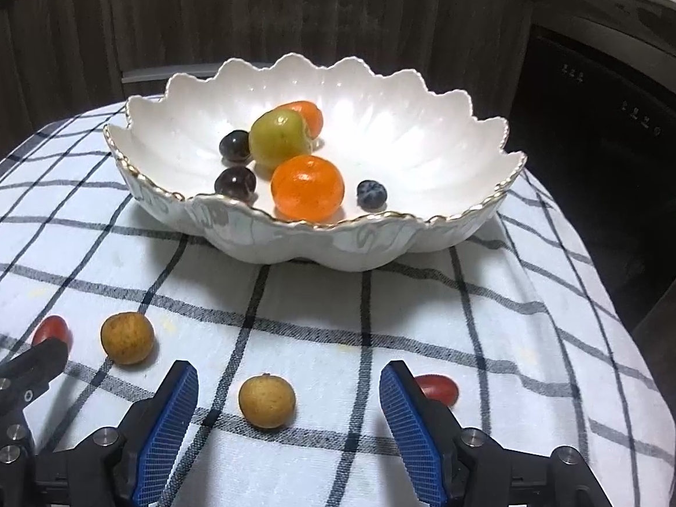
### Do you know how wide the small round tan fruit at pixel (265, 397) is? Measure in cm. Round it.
2 centimeters

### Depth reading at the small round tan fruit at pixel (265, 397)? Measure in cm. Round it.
13 centimeters

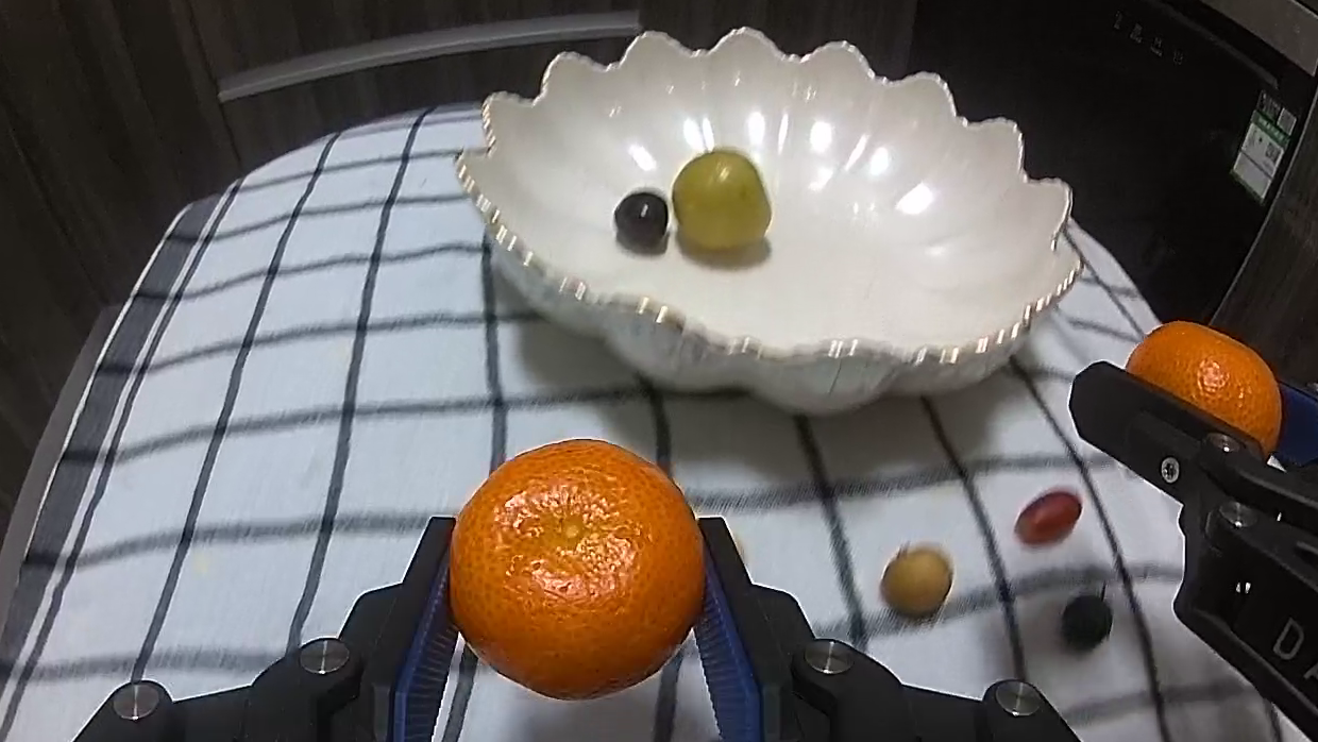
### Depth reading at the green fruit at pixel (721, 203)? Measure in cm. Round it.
28 centimeters

